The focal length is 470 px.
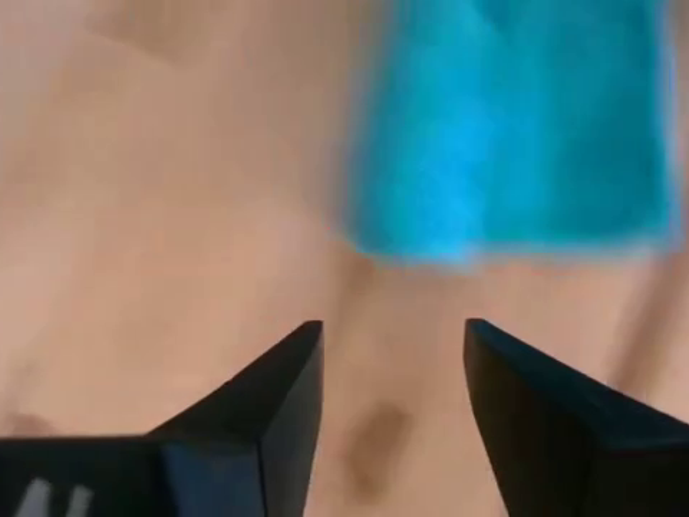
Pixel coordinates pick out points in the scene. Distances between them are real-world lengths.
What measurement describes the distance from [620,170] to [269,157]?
0.125 metres

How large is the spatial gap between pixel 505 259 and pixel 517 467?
0.303ft

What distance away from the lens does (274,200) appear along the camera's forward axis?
159 mm

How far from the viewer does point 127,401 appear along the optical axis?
6.00 inches

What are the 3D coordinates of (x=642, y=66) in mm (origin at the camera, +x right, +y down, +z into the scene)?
(109, -70, 168)

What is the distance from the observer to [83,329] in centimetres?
15.4

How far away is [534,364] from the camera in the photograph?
0.079 meters

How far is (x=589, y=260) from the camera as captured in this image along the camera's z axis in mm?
160

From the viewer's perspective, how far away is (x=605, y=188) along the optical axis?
16.3cm

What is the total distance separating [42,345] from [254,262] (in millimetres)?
75

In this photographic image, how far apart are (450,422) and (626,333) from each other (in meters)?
0.069

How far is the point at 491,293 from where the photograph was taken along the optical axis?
6.24 inches

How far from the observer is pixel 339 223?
0.523 ft

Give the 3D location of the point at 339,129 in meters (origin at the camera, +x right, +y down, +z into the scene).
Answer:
(-0.002, -0.045, 0.162)

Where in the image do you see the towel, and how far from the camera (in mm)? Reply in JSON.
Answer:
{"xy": [520, 129], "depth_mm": 164}
